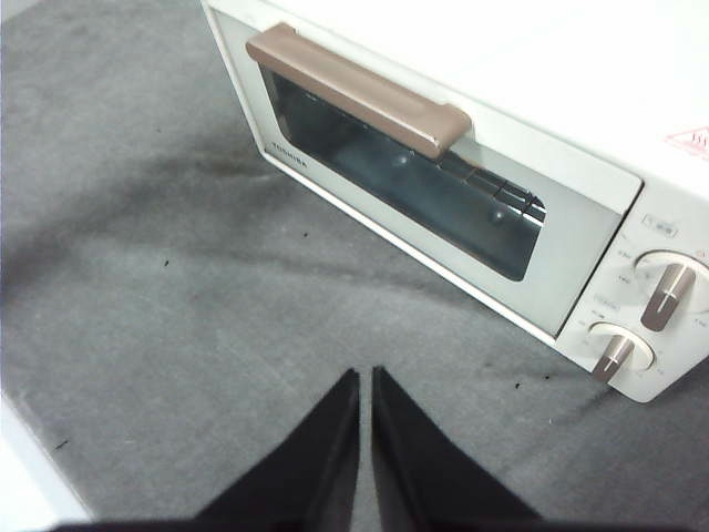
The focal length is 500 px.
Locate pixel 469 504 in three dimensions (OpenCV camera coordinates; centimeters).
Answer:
(1.4, 3.3, 6.8)

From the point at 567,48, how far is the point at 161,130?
0.440 m

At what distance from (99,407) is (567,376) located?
34.9 centimetres

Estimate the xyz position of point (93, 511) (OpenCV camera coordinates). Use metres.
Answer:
(-0.184, 0.169, 0.342)

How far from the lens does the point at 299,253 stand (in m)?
0.439

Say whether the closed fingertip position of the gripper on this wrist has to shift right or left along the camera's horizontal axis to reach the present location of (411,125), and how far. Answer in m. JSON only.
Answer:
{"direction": "right", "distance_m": 0.022}

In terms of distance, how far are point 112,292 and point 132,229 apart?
0.218 ft

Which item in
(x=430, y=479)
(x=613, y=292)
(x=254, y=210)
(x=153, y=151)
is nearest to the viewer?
(x=430, y=479)

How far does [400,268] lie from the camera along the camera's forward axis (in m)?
0.422

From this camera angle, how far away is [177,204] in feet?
1.583

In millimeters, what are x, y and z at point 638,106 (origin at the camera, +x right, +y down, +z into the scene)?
(116, -66, 211)

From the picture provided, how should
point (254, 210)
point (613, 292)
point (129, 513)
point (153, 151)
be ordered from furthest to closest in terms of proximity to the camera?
point (153, 151) → point (254, 210) → point (129, 513) → point (613, 292)

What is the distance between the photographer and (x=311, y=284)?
1.383ft

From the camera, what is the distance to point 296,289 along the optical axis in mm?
420

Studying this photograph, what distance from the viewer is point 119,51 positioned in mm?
624

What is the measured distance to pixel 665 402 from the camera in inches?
13.63

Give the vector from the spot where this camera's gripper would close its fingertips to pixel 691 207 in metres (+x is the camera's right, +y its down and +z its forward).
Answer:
(0.126, -0.052, 0.071)

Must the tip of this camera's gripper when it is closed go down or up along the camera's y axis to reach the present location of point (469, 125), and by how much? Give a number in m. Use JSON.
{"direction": "up", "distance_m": 0.097}

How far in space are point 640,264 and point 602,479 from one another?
17.0 cm

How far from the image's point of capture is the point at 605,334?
0.287m

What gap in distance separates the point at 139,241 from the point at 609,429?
41.5cm

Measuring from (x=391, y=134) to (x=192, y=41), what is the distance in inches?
19.03

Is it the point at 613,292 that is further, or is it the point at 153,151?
the point at 153,151

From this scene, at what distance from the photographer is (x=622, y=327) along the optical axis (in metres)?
0.275

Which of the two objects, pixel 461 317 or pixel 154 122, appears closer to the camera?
pixel 461 317

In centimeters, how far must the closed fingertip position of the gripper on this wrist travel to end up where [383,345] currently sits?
26.6

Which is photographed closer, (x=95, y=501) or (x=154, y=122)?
(x=95, y=501)
